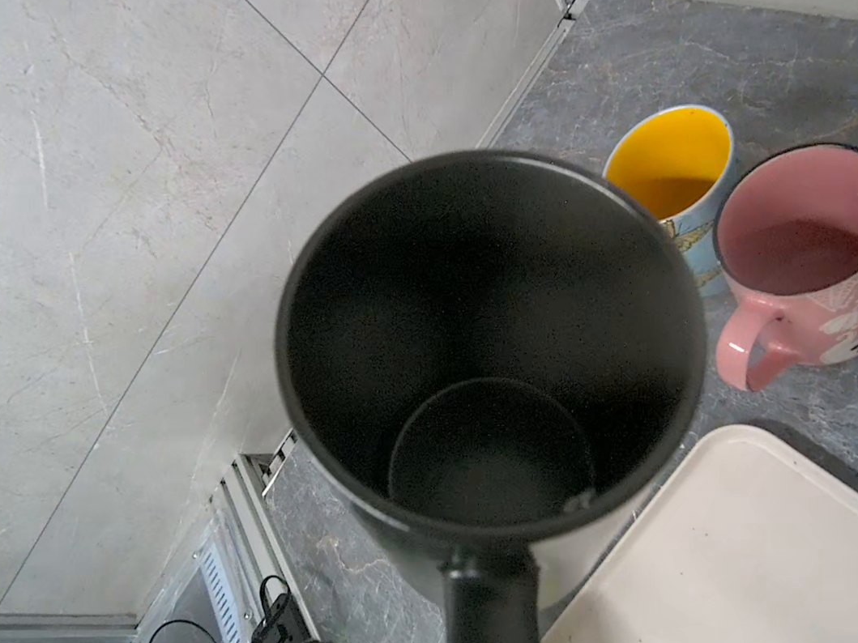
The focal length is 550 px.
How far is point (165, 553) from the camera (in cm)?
77.4
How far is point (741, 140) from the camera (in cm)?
45.8
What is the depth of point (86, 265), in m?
0.548
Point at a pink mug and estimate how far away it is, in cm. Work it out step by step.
Position in the image: (808, 221)
Edges: (805, 145), (810, 364)
Span in pixels = sqrt((810 - 805)^2 + (364 - 145)^2) = 219 px
Physical span: about 12.8 cm
Distance from the camera = focal length * physical span / span in pixels = 550 * 12.8 / 219 = 32.1 cm
